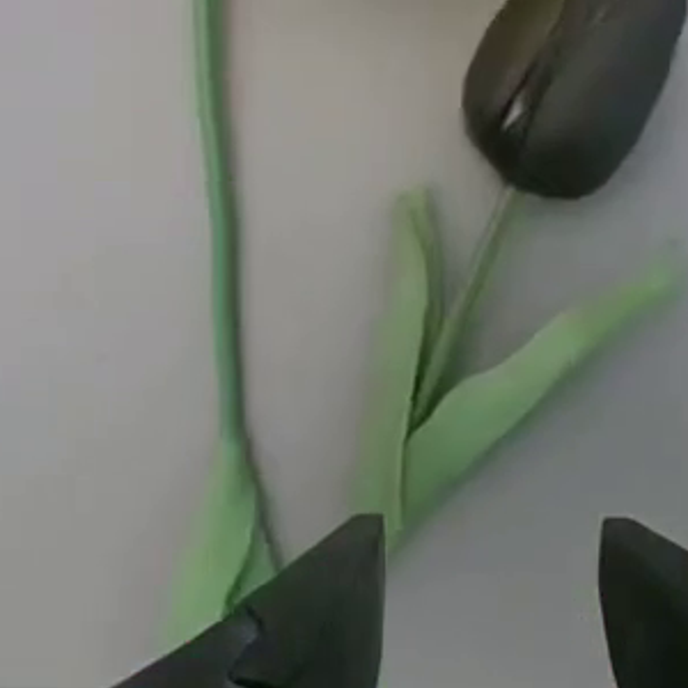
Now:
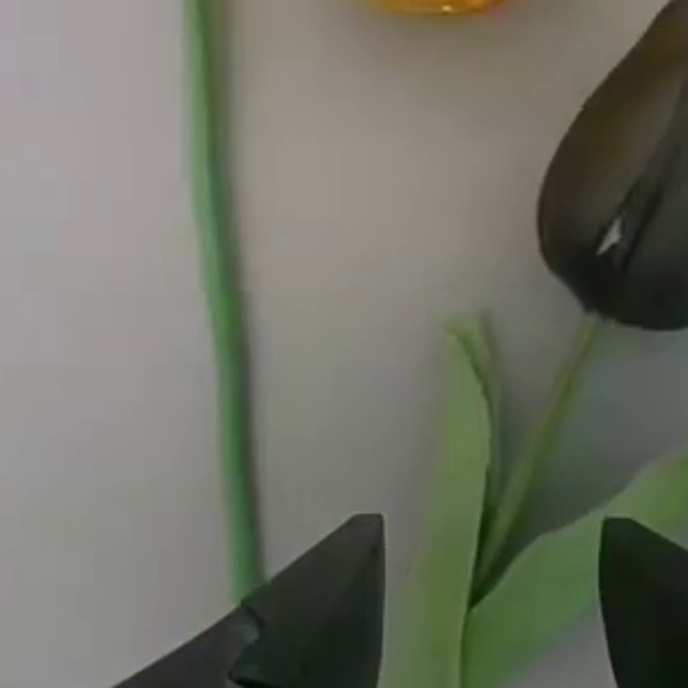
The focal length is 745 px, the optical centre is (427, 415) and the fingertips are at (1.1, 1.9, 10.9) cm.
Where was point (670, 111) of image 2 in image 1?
[559, 8]
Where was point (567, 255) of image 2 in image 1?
[480, 130]
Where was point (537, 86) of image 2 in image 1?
out of view
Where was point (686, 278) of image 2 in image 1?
[572, 145]
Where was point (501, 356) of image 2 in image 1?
[441, 233]
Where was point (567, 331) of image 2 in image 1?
[490, 204]
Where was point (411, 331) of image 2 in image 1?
[371, 212]
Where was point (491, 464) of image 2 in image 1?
[428, 318]
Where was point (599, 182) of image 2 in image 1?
[504, 68]
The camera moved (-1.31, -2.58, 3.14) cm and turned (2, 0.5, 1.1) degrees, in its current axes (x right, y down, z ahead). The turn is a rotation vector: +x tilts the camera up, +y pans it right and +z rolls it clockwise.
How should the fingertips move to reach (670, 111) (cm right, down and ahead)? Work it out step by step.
Match in image 1: (559, 8)
Lens distortion: small
Without the rotation = (559, 8) rotated by (-2, -0.5, -1.1) degrees = (543, 39)
Disparity in x = 543 - 670 = -127 px
Pixels from centre = 543 - 427 = 116 px
Depth = (focal length · move right - pixels from centre · move ahead) / disparity = (745 · (-1.31) - 116 · 3.14) / (-127) = (-975.95 - 364.24) / (-127) = -1340.19 / (-127) = 10.6 cm
Right of the camera = (x - centre x) · depth / focal length = (670 - 427) · 10.6 / 745 = 3.5 cm
Down from the camera = (y - centre y) · depth / focal length = (111 - 415) · 10.6 / 745 = -4.3 cm
From the fingertips = (right, down, depth) - fingertips = (3.5, -4.3, 10.6) - (1.1, 1.9, 10.9) = (2.4, -6.2, -0.3) cm
If I closed now, would that point be between the fingertips? no
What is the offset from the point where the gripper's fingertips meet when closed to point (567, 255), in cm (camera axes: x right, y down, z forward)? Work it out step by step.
Match in image 1: (480, 130)
Lens distortion: small
Without the rotation = (480, 130) rotated by (-2, -0.5, -1.1) degrees = (468, 159)
Disparity in x = 468 - 567 = -99 px
Pixels from centre = 468 - 427 = 41 px
Depth = (focal length · move right - pixels from centre · move ahead) / disparity = (745 · (-1.31) - 41 · 3.14) / (-99) = (-975.95 - 128.74) / (-99) = -1104.69 / (-99) = 11.2 cm
Right of the camera = (x - centre x) · depth / focal length = (567 - 427) · 11.2 / 745 = 2.1 cm
Down from the camera = (y - centre y) · depth / focal length = (255 - 415) · 11.2 / 745 = -2.4 cm
From the fingertips = (right, down, depth) - fingertips = (2.1, -2.4, 11.2) - (1.1, 1.9, 10.9) = (1.0, -4.3, 0.3) cm
If I closed now, would that point be between the fingertips? no
